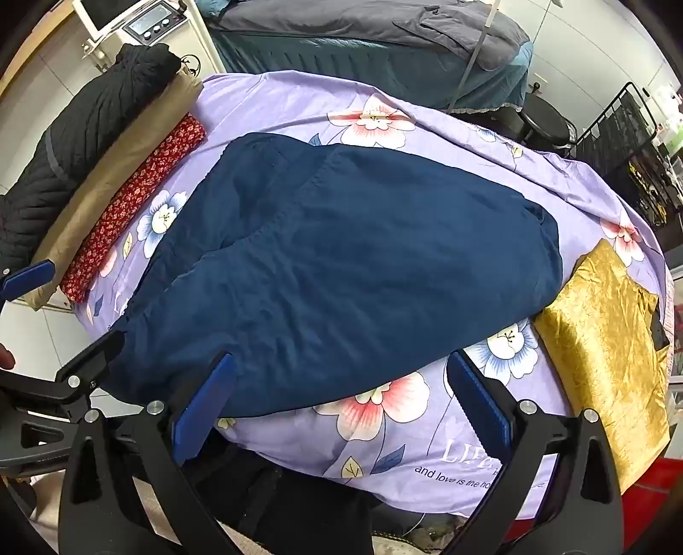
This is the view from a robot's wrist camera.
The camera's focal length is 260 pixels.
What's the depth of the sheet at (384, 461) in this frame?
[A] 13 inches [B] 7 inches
A
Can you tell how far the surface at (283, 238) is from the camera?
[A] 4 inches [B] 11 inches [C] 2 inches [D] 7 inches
B
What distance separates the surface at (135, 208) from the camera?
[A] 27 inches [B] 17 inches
B
